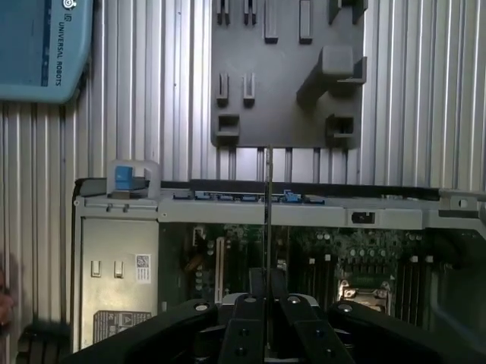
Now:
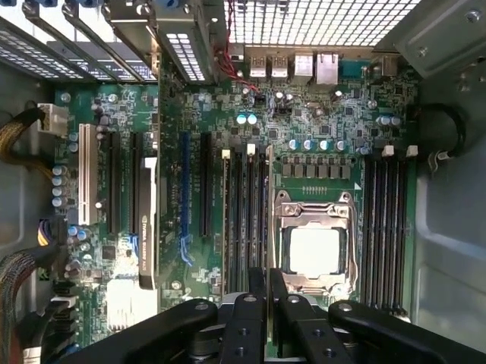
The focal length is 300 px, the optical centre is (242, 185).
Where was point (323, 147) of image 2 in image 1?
[372, 255]
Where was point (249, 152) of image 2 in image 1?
[326, 260]
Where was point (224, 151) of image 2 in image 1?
[311, 259]
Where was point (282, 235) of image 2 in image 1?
hidden
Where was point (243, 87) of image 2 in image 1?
hidden
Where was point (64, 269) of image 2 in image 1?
hidden
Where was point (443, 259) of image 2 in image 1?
[448, 331]
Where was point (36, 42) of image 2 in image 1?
hidden
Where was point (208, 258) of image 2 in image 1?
hidden
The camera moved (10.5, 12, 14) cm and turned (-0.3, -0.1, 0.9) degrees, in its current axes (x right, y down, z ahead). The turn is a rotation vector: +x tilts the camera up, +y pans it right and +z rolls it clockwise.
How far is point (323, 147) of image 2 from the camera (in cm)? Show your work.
Match in image 1: (372, 255)
Lens distortion: small
With the camera's turn undone = (372, 255) rotated by (0.3, 0.1, -0.9) degrees = (374, 251)
Disparity in y = 251 - 147 = 104 px
Pixels from centre = 251 - 185 = 66 px
Depth = (focal length * move down - pixels from centre * move ahead) / disparity = (300 * 12 - 66 * 14) / 104 = (3600 - 924) / 104 = 2676 / 104 = 25.7 cm
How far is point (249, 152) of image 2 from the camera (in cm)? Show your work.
Match in image 1: (326, 260)
Lens distortion: small
With the camera's turn undone = (326, 260) rotated by (0.3, 0.1, -0.9) degrees = (328, 257)
Disparity in y = 257 - 152 = 105 px
Pixels from centre = 257 - 185 = 72 px
Depth = (focal length * move down - pixels from centre * move ahead) / disparity = (300 * 12 - 72 * 14) / 105 = (3600 - 1008) / 105 = 2592 / 105 = 24.7 cm
